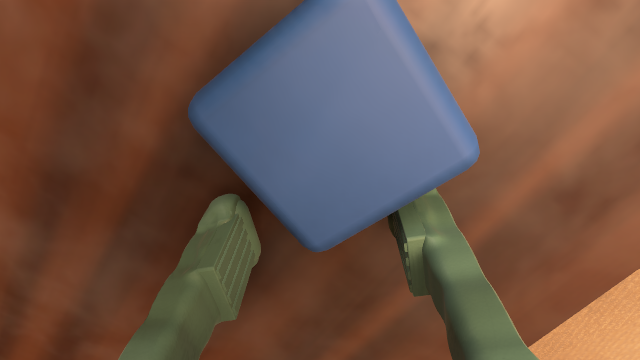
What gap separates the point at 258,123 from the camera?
0.268 feet

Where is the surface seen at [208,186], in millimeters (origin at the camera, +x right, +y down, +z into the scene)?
(-48, 3, 153)

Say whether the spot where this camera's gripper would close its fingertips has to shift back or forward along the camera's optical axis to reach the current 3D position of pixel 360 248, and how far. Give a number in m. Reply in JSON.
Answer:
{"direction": "forward", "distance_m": 0.028}

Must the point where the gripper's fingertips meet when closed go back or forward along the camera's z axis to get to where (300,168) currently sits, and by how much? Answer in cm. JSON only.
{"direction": "back", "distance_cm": 4.9}

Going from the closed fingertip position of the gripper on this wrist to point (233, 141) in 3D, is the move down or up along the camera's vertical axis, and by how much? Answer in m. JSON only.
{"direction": "up", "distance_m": 0.023}

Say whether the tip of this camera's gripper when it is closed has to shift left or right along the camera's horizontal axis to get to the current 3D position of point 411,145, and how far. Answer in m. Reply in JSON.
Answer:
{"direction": "right", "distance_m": 0.022}

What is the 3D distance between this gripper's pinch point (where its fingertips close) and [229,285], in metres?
0.042

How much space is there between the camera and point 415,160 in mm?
84

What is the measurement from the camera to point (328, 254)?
16.6 cm

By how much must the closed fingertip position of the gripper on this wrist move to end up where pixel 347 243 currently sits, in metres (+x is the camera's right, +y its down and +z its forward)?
(0.013, 0.016, 0.027)

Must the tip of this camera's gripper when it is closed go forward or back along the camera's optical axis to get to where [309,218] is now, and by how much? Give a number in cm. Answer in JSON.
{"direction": "back", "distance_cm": 4.3}

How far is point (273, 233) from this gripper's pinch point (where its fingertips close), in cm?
3.6

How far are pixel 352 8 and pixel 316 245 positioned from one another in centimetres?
5.9

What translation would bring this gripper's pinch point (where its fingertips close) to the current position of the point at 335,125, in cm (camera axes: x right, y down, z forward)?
(0.4, -2.6, -5.4)

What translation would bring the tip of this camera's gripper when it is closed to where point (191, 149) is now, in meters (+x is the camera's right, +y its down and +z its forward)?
(-0.053, -0.026, 0.010)

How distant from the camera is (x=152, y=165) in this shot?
149 mm

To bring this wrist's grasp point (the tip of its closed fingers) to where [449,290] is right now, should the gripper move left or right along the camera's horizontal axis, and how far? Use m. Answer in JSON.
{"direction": "right", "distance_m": 0.029}

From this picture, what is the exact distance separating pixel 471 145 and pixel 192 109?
6.6 centimetres

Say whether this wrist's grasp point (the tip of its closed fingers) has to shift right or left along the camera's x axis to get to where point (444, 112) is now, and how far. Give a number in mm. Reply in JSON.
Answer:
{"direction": "right", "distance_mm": 28}

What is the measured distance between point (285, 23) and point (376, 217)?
51 millimetres
